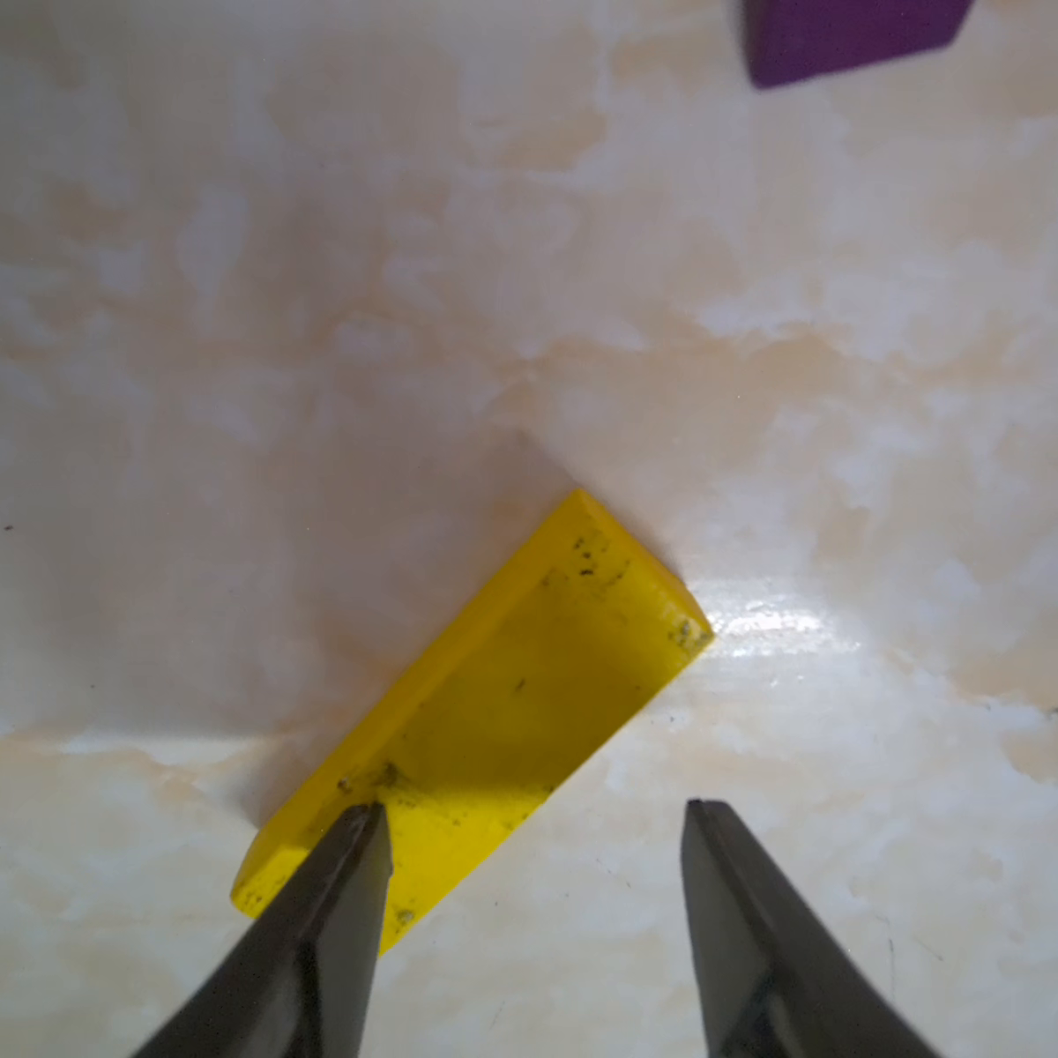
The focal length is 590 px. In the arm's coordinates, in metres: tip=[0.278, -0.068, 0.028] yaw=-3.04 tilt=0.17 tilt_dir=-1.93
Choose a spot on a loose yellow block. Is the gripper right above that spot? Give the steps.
Loose yellow block: at (480, 706)
Going straight down, the gripper lands at: (527, 818)
Gap right in the image: about -0.007 m
Gap up in the image: about 0.021 m
Image right, in the arm's axes = (cos(yaw), sin(yaw)) = (cos(-3.04), sin(-3.04)) = (-0.995, -0.101)
Image up, in the arm's axes = (-sin(yaw), cos(yaw)) = (0.101, -0.995)
Move = gap right * image right + gap up * image up = -0.007 * (-0.995, -0.101) + 0.021 * (0.101, -0.995) = (0.009, -0.020) m
Goal = tip + move = (0.278, -0.068) + (0.009, -0.020) = (0.287, -0.088) m
Distance to move = sqrt(0.009^2 + (-0.020)^2) = 0.022 m
Lined up (within 0.02 m)? 0.022 >= 0.02, so no
